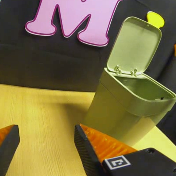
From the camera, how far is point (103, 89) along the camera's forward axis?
0.412m

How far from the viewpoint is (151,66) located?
0.826 meters

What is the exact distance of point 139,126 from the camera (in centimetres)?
34.6

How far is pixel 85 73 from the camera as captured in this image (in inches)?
26.28

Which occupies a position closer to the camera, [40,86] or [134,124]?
[134,124]

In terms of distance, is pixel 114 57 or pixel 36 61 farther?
pixel 36 61

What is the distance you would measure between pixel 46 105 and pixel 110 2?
1.818 feet

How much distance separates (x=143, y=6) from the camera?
1.759 ft

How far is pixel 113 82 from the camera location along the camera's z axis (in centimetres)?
36.8

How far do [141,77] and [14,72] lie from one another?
51.4 cm

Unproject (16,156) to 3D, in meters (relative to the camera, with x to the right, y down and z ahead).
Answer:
(-0.174, 0.226, 0.311)

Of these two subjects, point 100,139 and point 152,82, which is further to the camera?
point 152,82

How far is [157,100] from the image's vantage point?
1.025 feet

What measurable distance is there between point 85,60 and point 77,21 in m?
0.201

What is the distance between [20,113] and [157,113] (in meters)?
0.453

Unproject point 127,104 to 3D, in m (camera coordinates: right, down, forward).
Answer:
(0.092, 0.046, 0.316)

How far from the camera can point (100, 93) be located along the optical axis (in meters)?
0.433
